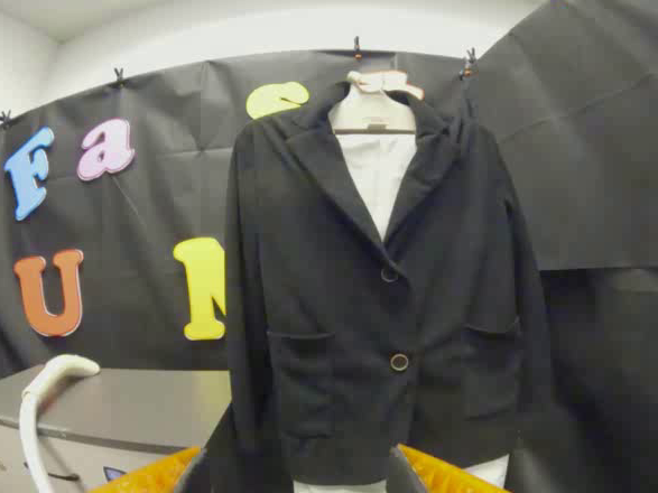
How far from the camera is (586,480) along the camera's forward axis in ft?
1.61

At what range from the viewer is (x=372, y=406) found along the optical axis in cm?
42.9

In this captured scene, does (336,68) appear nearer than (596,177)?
No

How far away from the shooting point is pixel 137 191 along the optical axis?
0.95 m

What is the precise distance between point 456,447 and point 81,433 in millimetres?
543

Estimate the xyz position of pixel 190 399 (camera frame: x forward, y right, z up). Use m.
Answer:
(0.485, -0.218, -0.267)

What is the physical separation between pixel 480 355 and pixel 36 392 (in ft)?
2.23

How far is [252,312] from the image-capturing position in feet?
1.60

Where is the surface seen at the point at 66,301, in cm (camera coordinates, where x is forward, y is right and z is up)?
(90.2, -82.0, -15.7)

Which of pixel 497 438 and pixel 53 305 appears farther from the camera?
pixel 53 305

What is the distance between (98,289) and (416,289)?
92.2cm

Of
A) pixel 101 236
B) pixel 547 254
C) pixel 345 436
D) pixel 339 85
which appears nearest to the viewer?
pixel 345 436

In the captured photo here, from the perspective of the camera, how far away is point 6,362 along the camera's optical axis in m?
0.81

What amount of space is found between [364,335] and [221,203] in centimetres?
68.1

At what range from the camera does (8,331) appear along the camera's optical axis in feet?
2.74

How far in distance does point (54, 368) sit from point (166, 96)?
96.0 centimetres

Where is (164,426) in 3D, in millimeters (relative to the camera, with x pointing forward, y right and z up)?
(376, -215, -259)

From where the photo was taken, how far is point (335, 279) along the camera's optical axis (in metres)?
0.46

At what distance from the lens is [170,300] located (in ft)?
3.03

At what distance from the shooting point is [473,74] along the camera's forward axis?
1.02 metres

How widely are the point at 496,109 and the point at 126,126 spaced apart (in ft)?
3.69

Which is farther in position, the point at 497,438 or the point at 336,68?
the point at 336,68

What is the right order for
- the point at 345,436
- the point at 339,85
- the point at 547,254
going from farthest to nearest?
1. the point at 547,254
2. the point at 339,85
3. the point at 345,436
